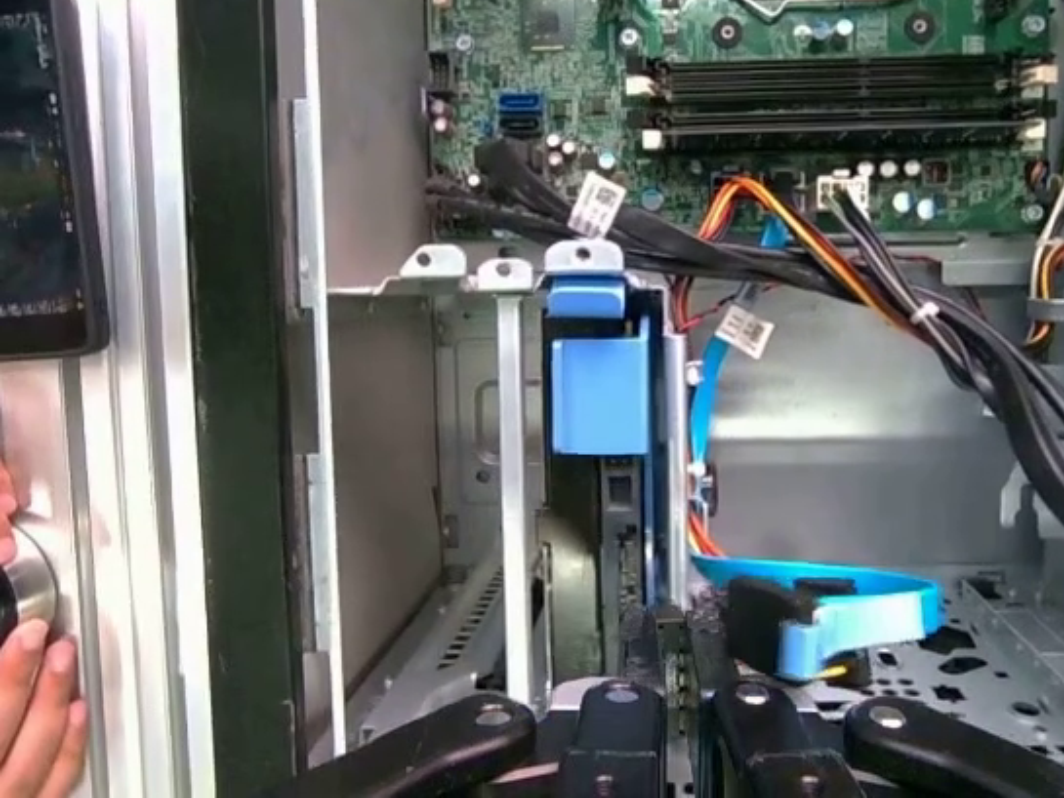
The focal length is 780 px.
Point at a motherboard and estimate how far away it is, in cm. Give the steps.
Location: (674, 26)
Edge pixels: (430, 47), (1049, 47)
Size in the image = 1049 − 430 = 619 px
Physical size ≈ 24.3 cm
Depth = focal length × physical size / size in the image = 780 × 24.3 / 619 = 30.6 cm
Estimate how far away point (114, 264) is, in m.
0.34
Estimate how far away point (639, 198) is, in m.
0.31
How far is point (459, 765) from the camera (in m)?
0.10
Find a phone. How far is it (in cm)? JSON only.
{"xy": [53, 301], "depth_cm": 33.4}
